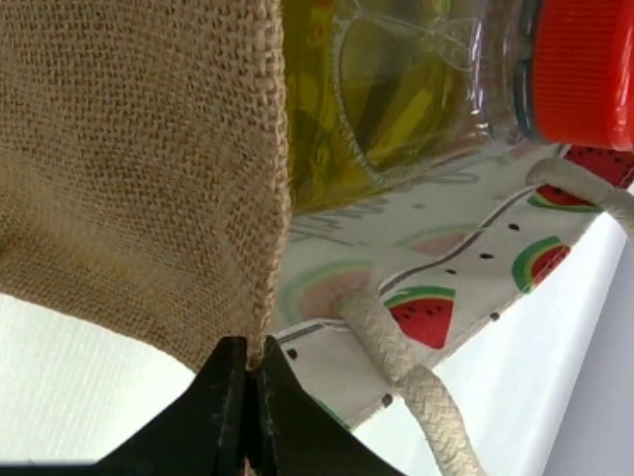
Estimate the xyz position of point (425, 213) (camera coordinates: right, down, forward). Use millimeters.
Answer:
(38, -8, 240)

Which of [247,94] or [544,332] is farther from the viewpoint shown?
[544,332]

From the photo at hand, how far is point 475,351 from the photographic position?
583 millimetres

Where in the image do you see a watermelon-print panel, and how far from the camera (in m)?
[439,310], 0.202 m

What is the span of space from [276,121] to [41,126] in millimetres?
74

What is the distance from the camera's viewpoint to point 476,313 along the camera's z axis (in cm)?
20.5

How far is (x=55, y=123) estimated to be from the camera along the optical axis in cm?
14.1

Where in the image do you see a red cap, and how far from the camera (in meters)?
(595, 38), 0.082 meters

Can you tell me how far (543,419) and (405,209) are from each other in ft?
2.079

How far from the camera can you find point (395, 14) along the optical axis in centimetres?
9.6

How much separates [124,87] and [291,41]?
0.129ft

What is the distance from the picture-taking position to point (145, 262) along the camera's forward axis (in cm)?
14.8

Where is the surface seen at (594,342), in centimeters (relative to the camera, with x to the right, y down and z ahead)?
(34.7, 13.3, 87.1)

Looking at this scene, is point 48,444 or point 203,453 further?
point 48,444

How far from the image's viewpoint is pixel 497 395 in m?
0.648

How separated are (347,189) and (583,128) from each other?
3.6 cm

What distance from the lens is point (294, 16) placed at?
9.8cm

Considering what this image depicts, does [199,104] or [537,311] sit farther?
[537,311]

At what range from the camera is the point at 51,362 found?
250 millimetres
